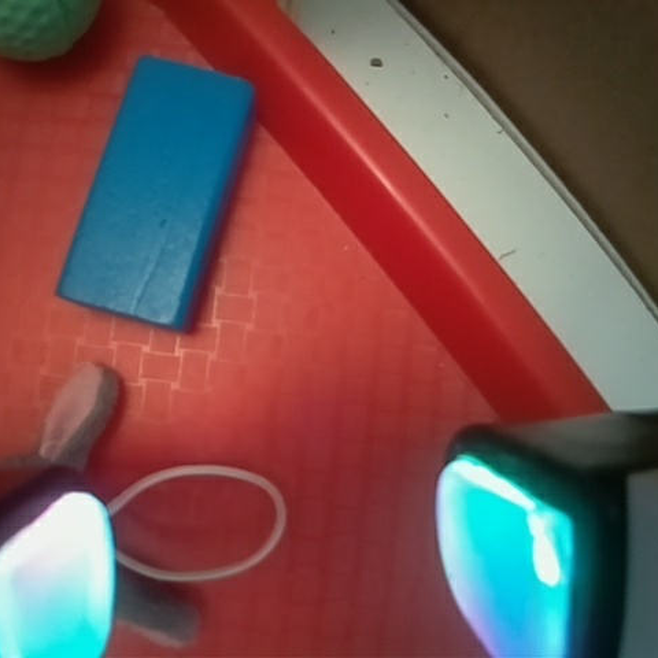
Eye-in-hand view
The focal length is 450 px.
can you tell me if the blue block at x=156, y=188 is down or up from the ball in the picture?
Down
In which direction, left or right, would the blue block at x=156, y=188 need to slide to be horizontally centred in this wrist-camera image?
Right
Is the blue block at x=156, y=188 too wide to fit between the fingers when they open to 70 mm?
No
